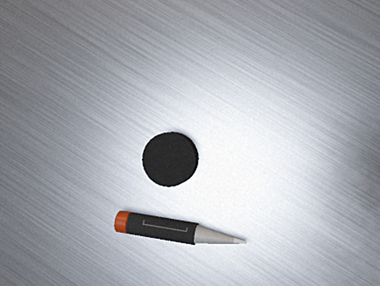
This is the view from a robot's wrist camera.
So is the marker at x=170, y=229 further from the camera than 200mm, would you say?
Yes.

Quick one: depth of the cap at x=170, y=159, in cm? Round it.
38

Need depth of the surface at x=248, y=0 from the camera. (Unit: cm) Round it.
38

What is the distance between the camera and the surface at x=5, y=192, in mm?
421

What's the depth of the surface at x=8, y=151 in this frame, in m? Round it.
0.42

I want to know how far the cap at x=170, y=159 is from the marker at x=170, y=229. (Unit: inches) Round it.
2

